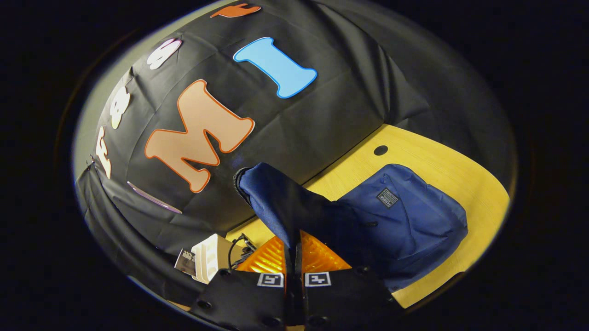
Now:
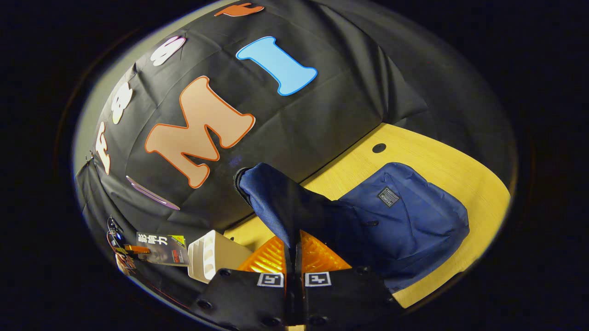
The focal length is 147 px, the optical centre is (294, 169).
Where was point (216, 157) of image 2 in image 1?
[216, 162]
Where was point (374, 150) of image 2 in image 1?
[376, 152]
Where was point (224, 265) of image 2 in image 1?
[225, 266]
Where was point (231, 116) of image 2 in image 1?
[230, 120]
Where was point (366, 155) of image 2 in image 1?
[367, 157]
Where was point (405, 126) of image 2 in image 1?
[407, 127]
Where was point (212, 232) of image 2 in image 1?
[215, 236]
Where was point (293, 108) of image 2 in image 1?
[293, 110]
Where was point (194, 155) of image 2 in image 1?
[195, 160]
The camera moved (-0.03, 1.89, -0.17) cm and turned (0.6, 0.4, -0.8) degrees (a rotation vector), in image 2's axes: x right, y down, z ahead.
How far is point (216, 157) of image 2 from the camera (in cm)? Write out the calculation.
Same point in image 1: (216, 162)
Lens distortion: too large to triangulate
Depth ≈ 45.9 cm
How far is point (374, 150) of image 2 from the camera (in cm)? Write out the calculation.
Same point in image 1: (376, 152)
Lens distortion: too large to triangulate
Depth ≈ 49.8 cm
